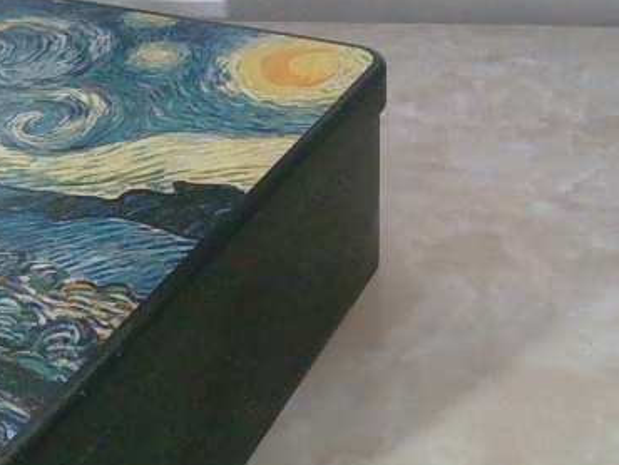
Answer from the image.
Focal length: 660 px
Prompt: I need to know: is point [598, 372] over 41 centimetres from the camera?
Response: Nope.

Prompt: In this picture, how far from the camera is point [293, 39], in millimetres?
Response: The depth is 222 millimetres.

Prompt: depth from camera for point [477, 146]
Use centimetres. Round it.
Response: 32 centimetres from the camera.

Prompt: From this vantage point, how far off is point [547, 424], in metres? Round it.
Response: Roughly 0.20 metres.

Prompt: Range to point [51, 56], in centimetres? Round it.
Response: It's roughly 23 centimetres from the lens.

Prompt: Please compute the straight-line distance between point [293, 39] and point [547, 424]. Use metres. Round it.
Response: ~0.15 metres

